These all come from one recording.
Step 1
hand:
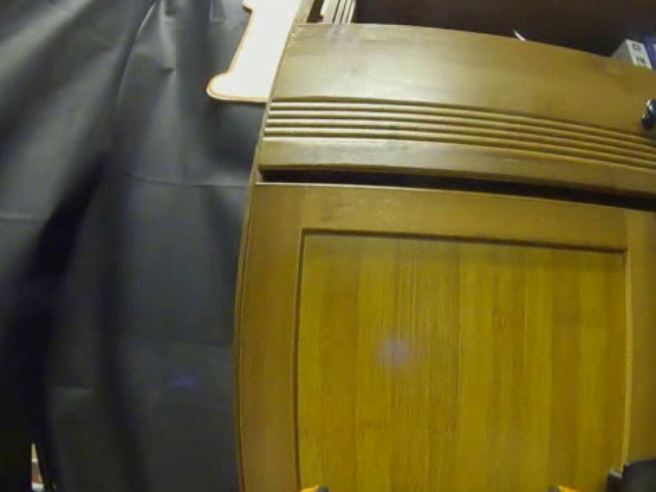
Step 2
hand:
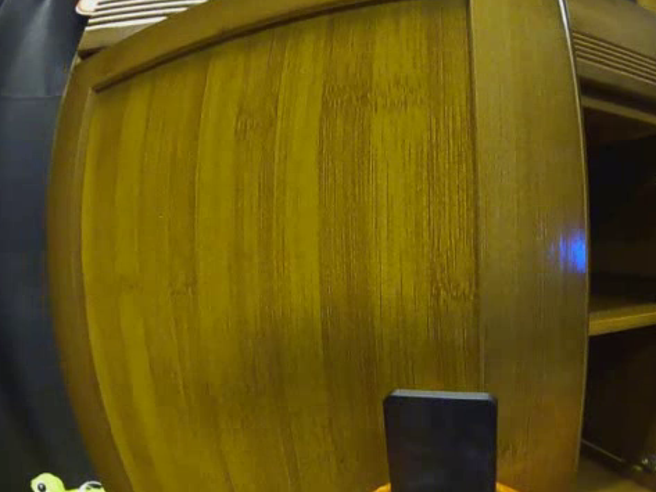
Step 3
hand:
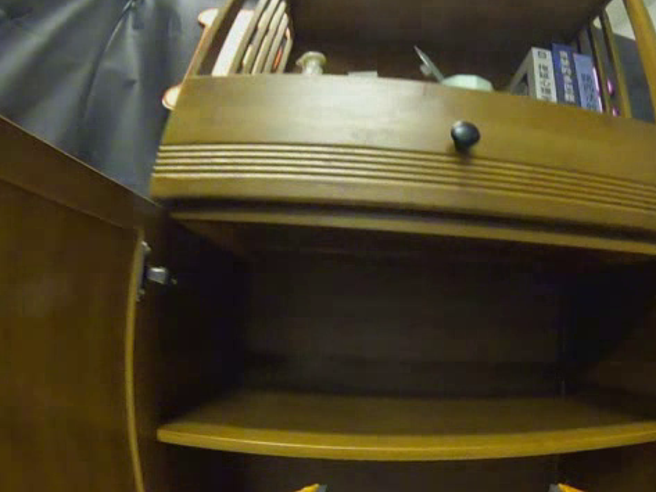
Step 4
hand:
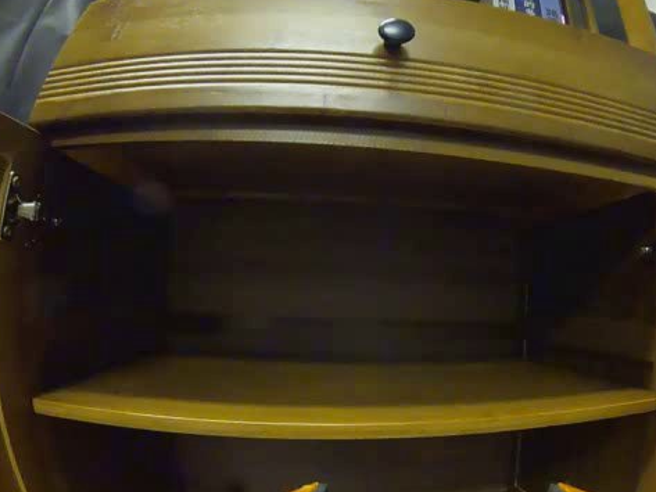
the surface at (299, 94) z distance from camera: 27.3 cm.
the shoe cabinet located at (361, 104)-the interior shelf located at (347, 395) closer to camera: The shoe cabinet.
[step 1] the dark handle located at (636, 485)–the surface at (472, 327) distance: 15.1 cm.
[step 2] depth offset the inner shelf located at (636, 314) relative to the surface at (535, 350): 18.0 cm.
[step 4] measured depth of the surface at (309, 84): 27.4 cm.
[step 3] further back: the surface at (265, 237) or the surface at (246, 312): The surface at (246, 312).
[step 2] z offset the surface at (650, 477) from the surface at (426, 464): 23.8 cm.
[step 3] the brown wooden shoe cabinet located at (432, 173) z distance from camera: 35.2 cm.
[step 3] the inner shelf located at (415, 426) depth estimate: 40.5 cm.
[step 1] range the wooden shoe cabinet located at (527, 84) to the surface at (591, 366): 23.0 cm.
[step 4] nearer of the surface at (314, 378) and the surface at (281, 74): The surface at (281, 74).
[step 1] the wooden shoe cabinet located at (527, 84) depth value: 28.1 cm.
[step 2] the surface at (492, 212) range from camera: 13.8 cm.
